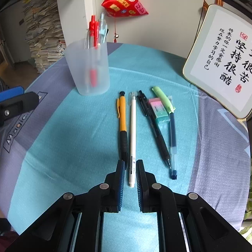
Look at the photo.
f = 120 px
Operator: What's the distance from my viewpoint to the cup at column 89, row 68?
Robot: 164 millimetres
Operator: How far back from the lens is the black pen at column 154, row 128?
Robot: 171 millimetres
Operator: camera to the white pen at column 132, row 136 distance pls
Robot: 168 millimetres
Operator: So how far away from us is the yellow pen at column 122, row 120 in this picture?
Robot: 179 millimetres
